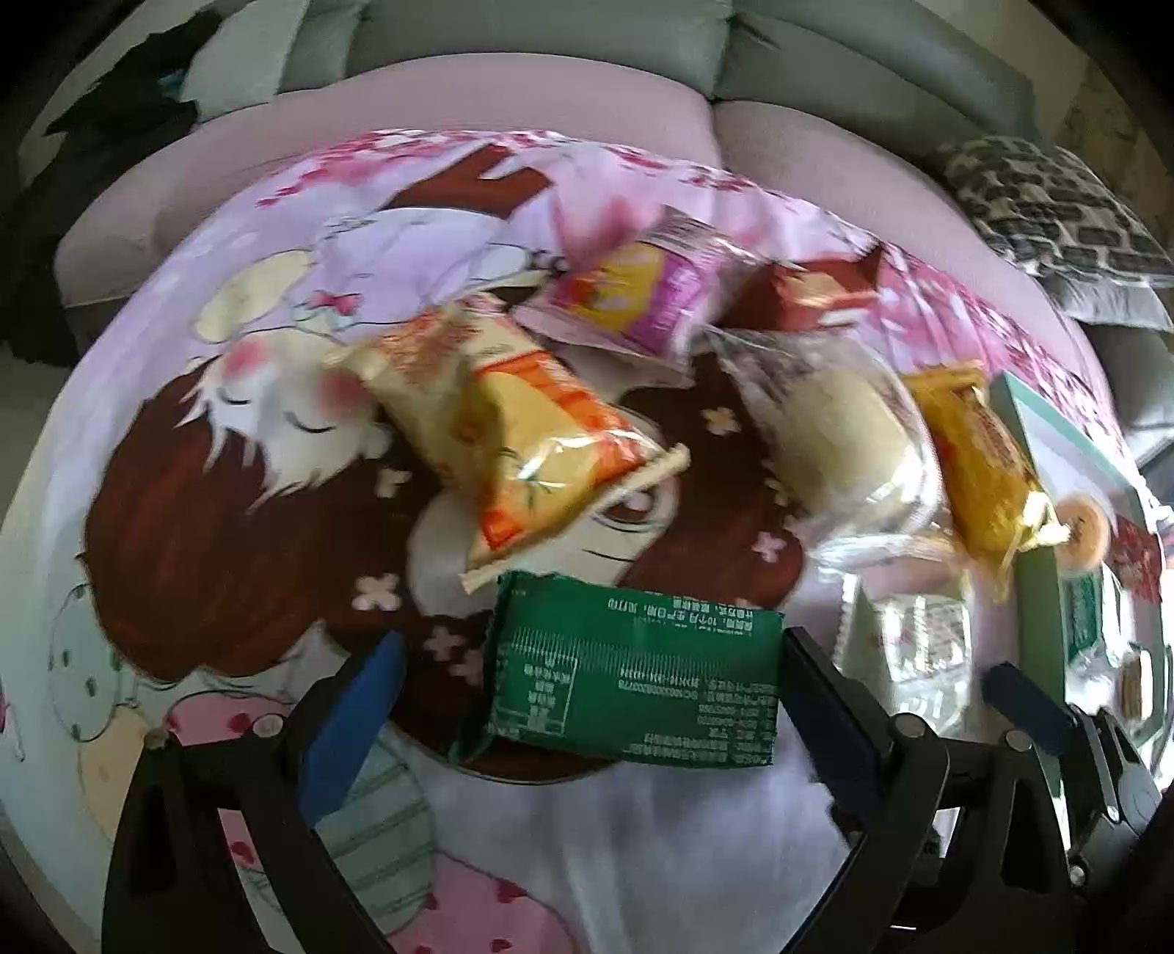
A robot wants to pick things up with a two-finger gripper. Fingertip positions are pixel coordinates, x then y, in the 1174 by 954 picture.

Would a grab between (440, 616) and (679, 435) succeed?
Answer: Yes

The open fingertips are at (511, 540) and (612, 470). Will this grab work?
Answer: No

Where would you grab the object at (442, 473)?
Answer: [[420, 586], [683, 435]]

